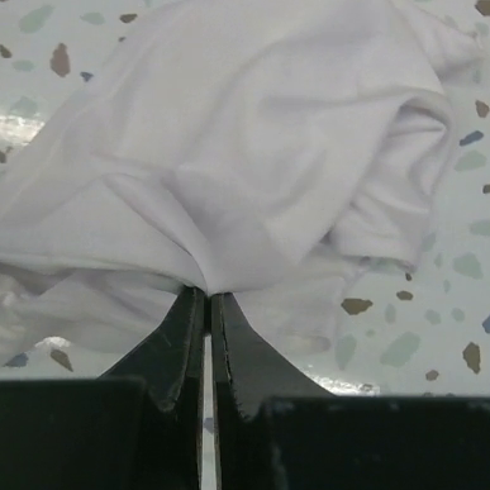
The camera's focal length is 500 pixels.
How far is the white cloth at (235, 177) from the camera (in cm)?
30.5
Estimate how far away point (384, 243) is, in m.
0.298
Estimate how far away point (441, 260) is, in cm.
31.4
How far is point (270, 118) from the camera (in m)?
0.291
